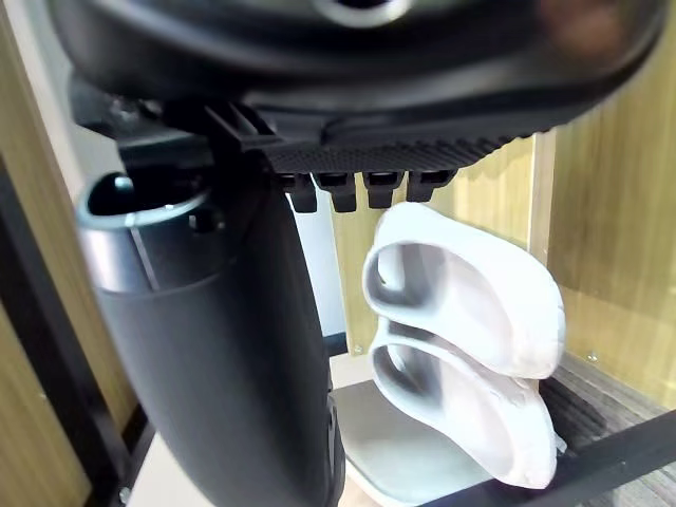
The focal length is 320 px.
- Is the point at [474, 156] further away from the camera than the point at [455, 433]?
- No.
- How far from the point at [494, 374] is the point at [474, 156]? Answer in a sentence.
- The actual distance between the point at [474, 156] and the point at [494, 374] is close to 15.9 centimeters.
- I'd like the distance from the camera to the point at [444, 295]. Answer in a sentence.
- The distance from the camera to the point at [444, 295] comes out to 21.6 centimeters.
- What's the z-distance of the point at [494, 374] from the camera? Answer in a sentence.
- The point at [494, 374] sits 18.6 centimeters from the camera.
